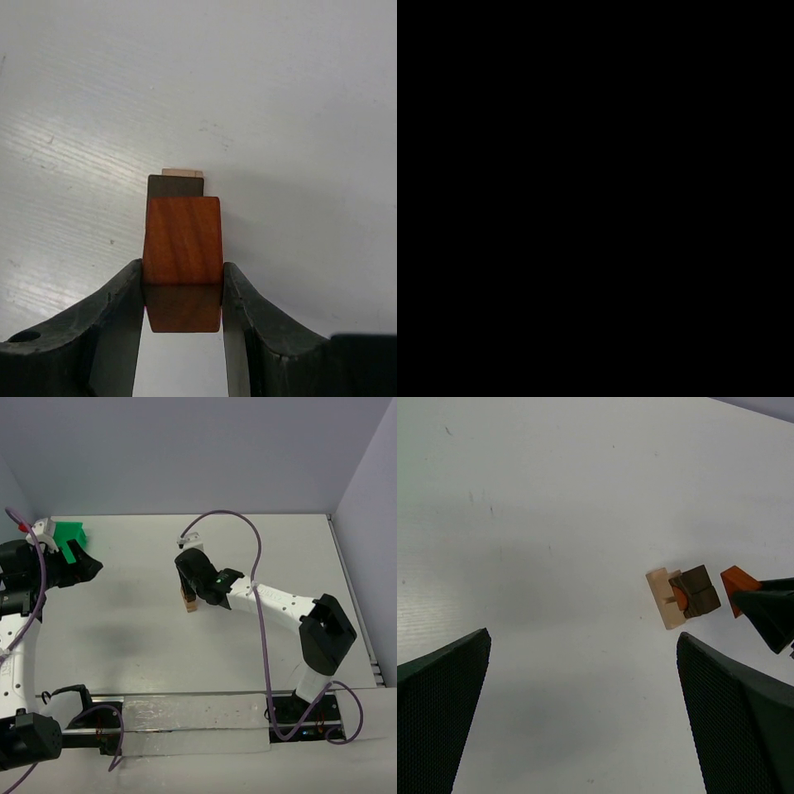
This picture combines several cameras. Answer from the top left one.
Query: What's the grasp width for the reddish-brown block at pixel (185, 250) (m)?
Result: Around 0.029 m
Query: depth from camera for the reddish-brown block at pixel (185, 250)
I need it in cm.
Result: Around 13.9 cm
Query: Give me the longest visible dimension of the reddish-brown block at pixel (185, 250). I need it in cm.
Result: Around 5.8 cm
